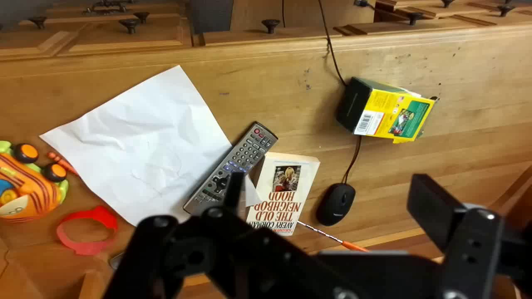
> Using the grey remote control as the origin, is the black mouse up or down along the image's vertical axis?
down
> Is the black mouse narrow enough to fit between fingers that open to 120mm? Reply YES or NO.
YES
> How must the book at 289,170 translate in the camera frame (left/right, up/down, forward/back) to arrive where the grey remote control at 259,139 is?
50mm to the left, then 53mm up, then 47mm back
